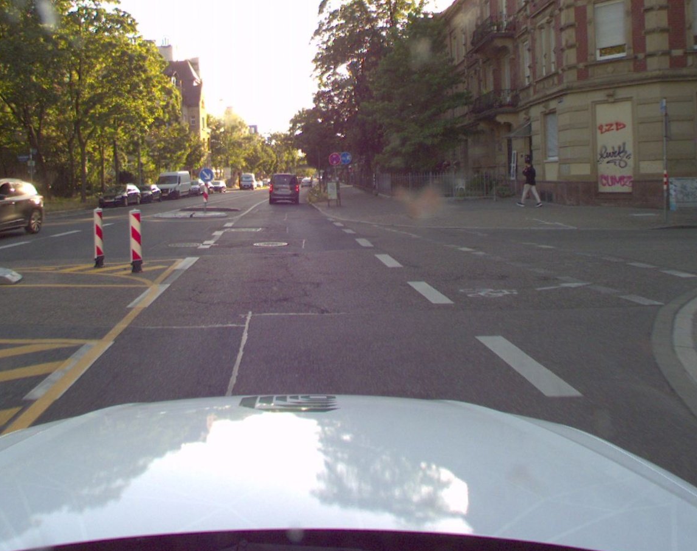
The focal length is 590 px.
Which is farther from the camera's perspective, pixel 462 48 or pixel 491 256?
pixel 462 48

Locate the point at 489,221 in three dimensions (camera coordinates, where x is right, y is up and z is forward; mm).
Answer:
(4177, 1704, 18584)

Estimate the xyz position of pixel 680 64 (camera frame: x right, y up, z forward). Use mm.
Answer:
(10869, 6959, 20054)

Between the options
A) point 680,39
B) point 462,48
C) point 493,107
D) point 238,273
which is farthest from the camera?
point 462,48

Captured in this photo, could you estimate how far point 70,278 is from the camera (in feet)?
29.2

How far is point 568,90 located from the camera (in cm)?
2200

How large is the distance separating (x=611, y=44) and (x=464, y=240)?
1223cm

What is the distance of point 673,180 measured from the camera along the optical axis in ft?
66.6

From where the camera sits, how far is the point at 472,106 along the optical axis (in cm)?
3659

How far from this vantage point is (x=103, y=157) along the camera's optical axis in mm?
49215

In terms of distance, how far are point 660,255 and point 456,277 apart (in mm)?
4086

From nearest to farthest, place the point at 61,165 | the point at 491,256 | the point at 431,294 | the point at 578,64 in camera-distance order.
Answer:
1. the point at 431,294
2. the point at 491,256
3. the point at 578,64
4. the point at 61,165

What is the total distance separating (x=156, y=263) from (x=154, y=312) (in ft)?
11.2

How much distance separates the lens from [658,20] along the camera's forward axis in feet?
64.9

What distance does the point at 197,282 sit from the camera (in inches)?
338

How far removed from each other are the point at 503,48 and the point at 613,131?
34.0 ft

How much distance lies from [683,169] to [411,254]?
45.0 feet

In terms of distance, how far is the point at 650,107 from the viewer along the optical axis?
20490mm

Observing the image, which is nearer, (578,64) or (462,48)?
(578,64)

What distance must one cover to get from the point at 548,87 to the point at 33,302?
72.6ft

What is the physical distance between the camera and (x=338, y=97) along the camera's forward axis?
41.6 metres

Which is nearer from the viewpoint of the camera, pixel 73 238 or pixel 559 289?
pixel 559 289

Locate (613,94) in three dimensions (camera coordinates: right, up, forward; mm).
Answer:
(9129, 6295, 21064)
